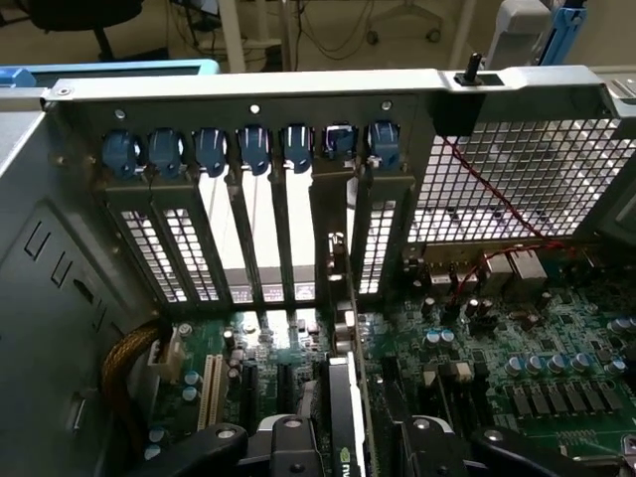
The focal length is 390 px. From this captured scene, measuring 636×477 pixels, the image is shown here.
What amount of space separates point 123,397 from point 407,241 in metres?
0.179

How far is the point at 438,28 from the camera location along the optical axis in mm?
2684

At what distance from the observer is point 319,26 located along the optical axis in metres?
2.725

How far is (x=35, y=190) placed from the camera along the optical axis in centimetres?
14.3

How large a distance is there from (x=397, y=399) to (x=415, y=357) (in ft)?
0.402

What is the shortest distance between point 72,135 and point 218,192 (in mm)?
187

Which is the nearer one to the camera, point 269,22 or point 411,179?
point 411,179

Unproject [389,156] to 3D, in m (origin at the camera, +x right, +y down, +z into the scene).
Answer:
(0.033, -0.040, 0.180)

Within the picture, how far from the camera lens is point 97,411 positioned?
0.178 meters

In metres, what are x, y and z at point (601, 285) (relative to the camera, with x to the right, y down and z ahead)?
(0.203, 0.030, 0.275)

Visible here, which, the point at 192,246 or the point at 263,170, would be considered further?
the point at 192,246

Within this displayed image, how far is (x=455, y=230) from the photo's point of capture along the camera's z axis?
0.806 ft

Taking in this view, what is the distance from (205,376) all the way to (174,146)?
0.126 m

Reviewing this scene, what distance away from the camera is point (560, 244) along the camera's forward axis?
0.263 metres

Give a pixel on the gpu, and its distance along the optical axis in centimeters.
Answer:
(345,402), 14.6 centimeters

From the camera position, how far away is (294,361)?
23.9 centimetres

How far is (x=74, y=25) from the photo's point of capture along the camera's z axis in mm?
1792

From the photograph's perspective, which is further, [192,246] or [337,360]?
[192,246]
